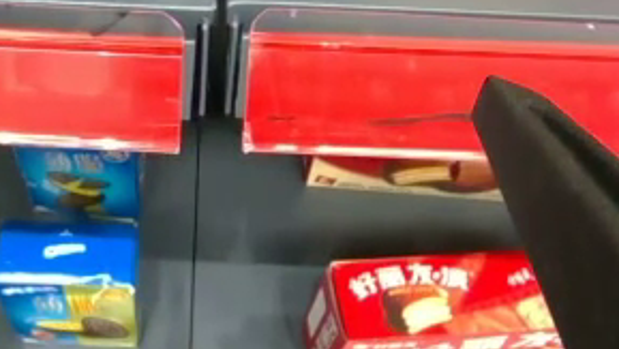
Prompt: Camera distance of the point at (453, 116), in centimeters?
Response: 23.7

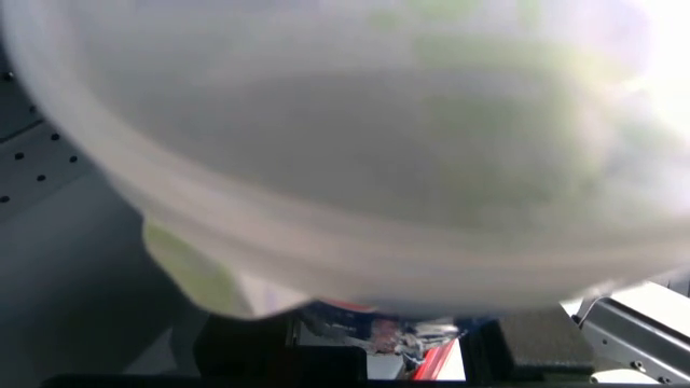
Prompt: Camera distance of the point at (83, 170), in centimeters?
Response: 26.5

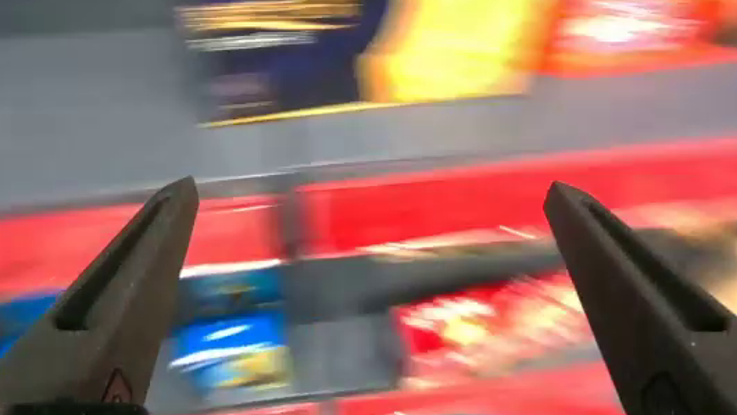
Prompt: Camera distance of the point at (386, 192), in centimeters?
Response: 22.6

